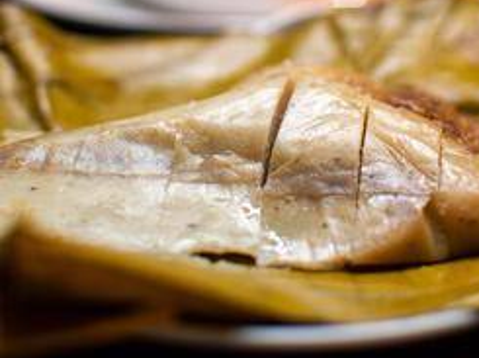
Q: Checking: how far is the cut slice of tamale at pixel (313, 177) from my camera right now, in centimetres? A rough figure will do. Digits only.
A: 45
